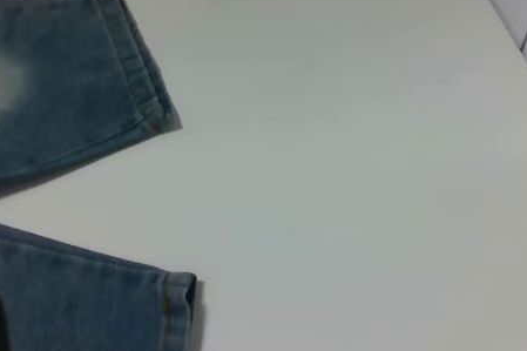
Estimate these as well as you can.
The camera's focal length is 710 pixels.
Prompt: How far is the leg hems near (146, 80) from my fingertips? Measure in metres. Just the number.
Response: 0.437

